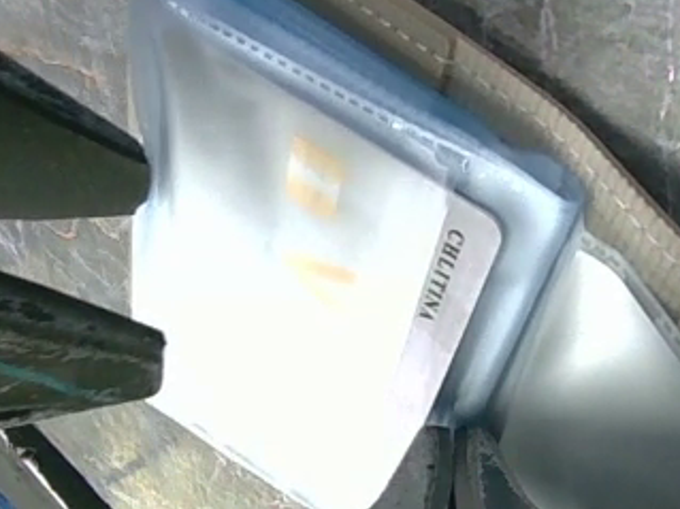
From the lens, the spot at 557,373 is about 121 mm away.
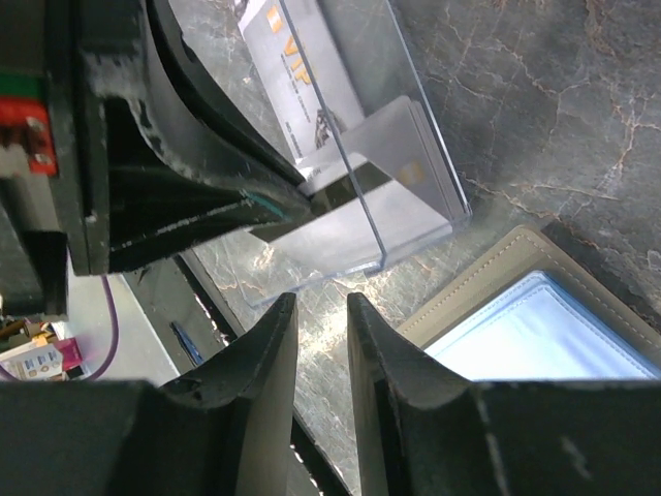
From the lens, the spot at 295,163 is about 258 mm away.
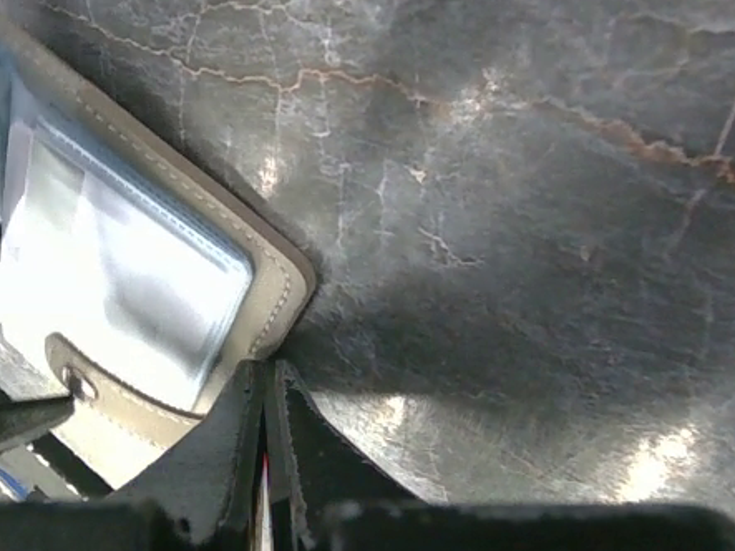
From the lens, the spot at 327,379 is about 142 mm away.
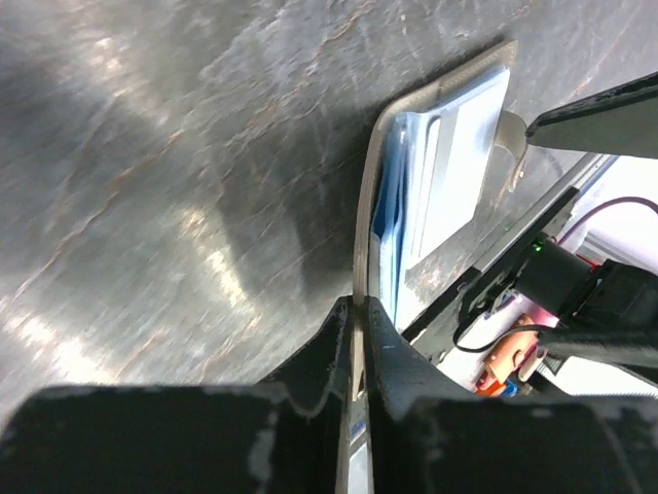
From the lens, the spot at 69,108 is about 97 mm away.
